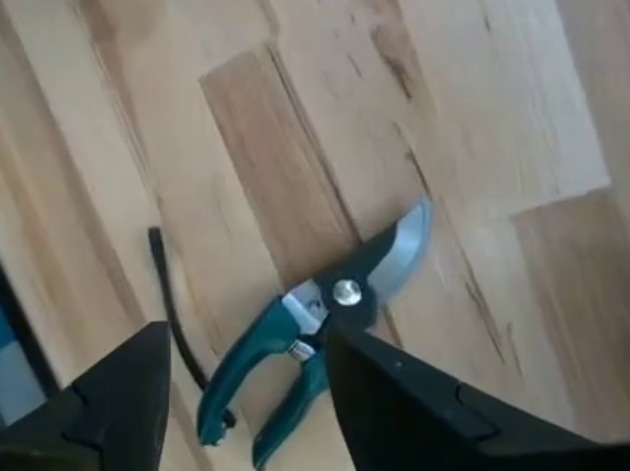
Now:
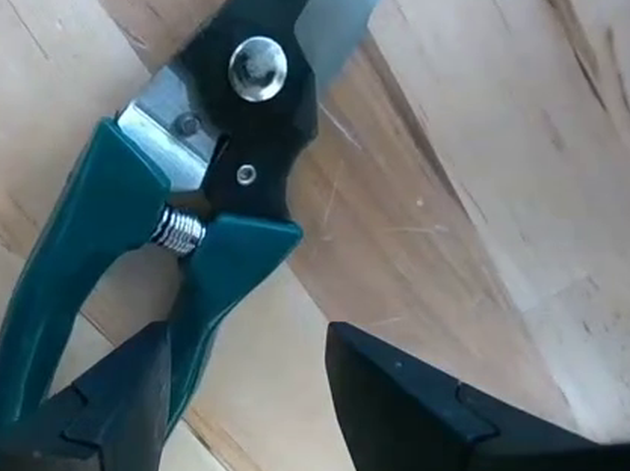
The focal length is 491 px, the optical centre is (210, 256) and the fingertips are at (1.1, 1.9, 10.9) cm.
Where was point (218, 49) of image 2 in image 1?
[330, 279]
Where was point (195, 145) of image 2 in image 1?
[316, 314]
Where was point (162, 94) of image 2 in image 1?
[304, 291]
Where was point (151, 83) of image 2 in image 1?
[299, 285]
